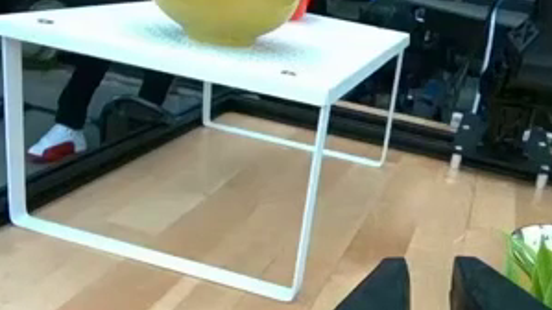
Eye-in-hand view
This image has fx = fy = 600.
Prompt: Check whether the distance from the camera to the spot at pixel (270,89) is below 800mm.
Response: yes

Prompt: depth from camera for the spot at pixel (447,35)
Response: About 1244mm.

Prompt: What is the Euclidean distance between the spot at pixel (12,294) and the spot at pixel (285,257)?
Response: I'd say 189mm.

Prompt: Along the viewing direction, how far away is the spot at pixel (108,120)?
Response: The spot at pixel (108,120) sits about 741mm away.

Prompt: What's the depth to the spot at pixel (12,294)?
Response: The spot at pixel (12,294) sits about 404mm away.

Prompt: From the camera, how far is the spot at pixel (285,257)?
Response: It's about 480mm away.

